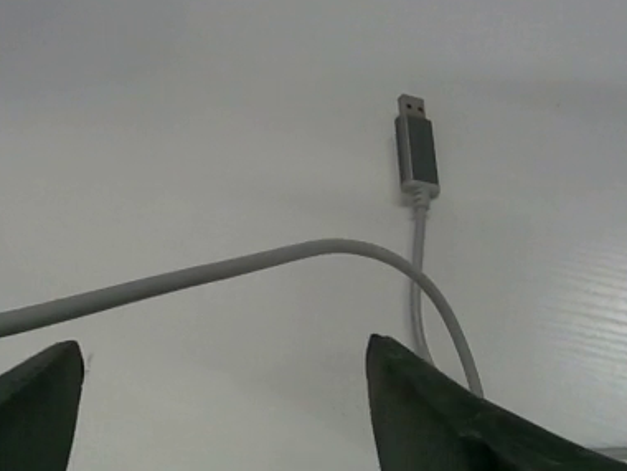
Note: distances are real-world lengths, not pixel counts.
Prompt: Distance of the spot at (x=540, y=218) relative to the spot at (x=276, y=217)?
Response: 0.117 m

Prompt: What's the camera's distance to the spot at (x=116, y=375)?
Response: 0.314 m

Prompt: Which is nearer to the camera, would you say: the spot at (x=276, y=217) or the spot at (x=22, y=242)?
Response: The spot at (x=276, y=217)

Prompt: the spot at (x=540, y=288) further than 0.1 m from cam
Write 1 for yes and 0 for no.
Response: 1

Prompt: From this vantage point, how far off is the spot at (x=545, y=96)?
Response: 0.291 m

